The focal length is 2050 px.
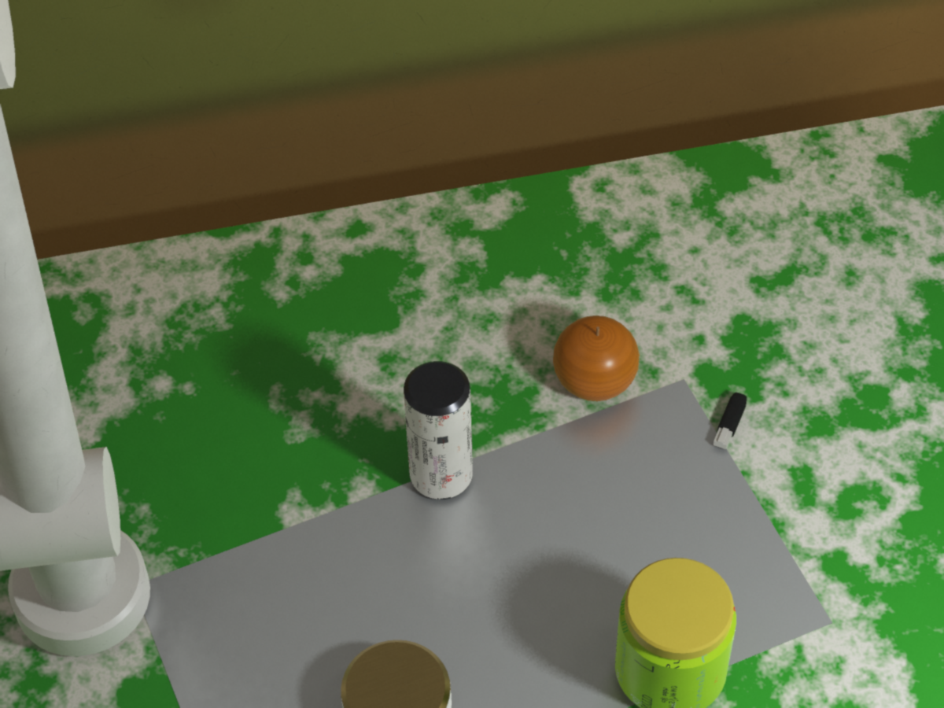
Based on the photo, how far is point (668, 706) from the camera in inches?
62.15

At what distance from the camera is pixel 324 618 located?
5.429ft

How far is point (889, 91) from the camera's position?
2.070 meters

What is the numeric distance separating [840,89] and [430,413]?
67.2 centimetres

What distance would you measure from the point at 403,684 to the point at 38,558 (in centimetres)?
29.5

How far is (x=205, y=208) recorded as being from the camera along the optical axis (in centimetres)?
199.7

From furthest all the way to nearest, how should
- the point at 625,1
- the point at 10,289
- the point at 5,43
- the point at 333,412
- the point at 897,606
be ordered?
1. the point at 625,1
2. the point at 333,412
3. the point at 897,606
4. the point at 10,289
5. the point at 5,43

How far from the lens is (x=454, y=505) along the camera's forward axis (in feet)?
5.628

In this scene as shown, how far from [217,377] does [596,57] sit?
47.8cm

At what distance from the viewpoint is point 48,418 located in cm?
146.3

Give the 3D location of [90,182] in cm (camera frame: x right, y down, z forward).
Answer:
(-36.0, -16.2, 193.3)

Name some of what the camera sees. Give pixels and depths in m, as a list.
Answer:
- can [438,429]: 1.628 m

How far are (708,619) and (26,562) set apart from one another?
0.513 metres

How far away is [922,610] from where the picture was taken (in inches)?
65.02

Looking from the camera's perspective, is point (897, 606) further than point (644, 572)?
Yes

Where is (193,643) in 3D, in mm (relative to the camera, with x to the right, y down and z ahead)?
(-224, 232, 1644)

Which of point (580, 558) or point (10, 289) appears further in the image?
point (580, 558)

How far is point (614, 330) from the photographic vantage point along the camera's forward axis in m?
1.738
